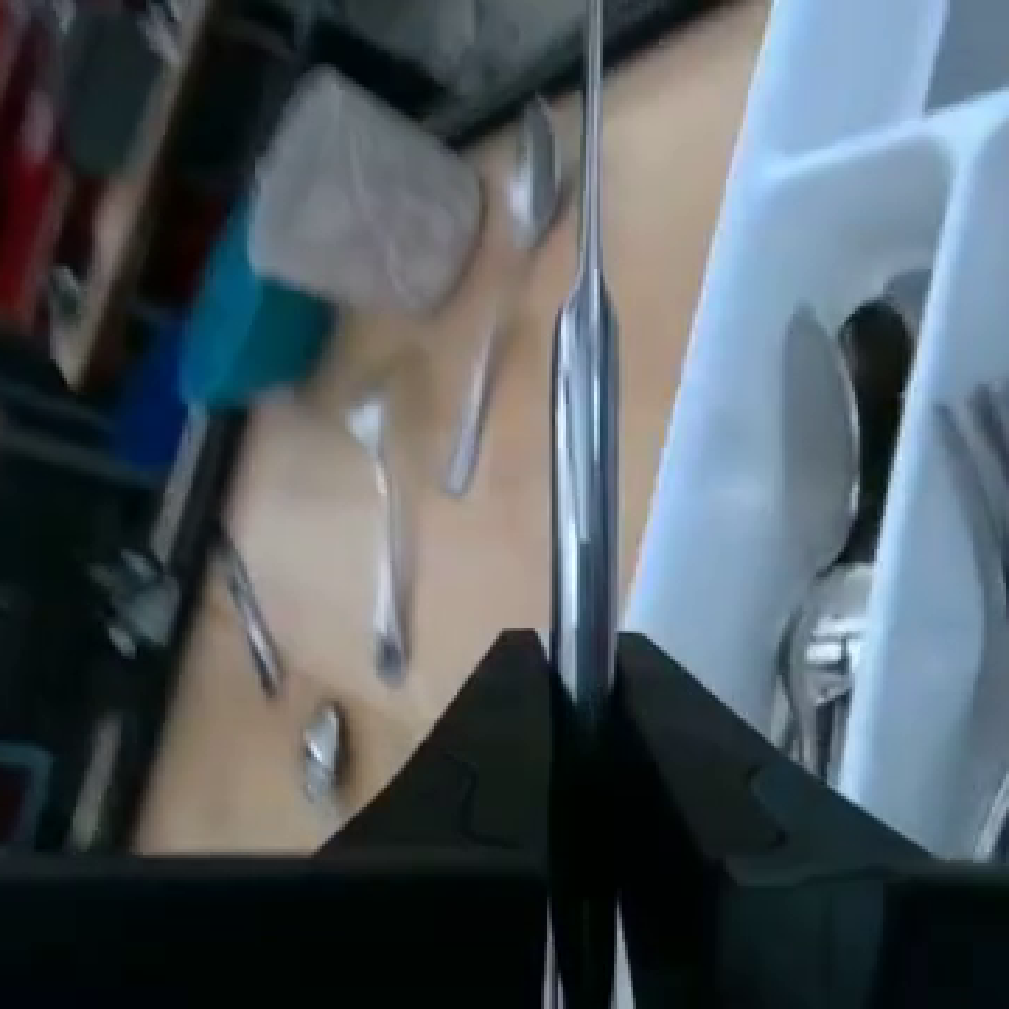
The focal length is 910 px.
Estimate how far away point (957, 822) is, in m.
0.18
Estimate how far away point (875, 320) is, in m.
0.20
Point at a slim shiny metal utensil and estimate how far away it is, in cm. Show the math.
Location: (531, 194)
Endpoints: (473, 480), (551, 113)
Size in pixels = sqrt((551 - 473)**2 + (480 - 113)**2) = 375 px
Real size ~ 16.5 cm
Depth = focal length * real size / size in pixels = 910 * 16.5 / 375 = 40.0 cm
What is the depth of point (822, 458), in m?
0.21
